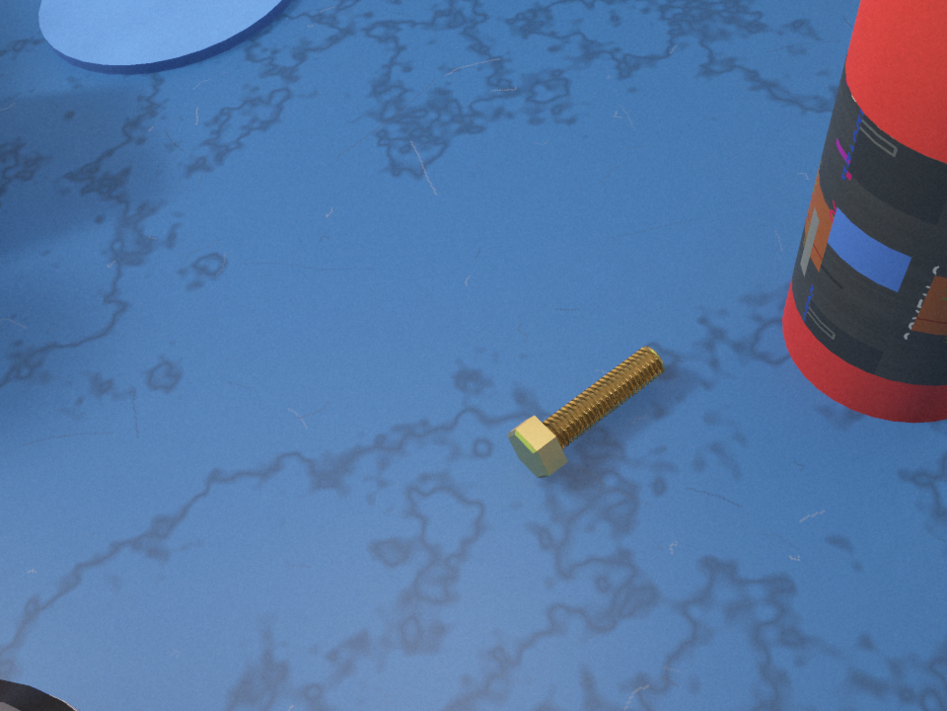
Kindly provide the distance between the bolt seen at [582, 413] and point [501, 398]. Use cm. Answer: 2.4
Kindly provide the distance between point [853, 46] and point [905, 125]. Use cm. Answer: 1.9
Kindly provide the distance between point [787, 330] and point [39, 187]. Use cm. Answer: 22.8
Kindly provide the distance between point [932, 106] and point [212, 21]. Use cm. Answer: 25.6
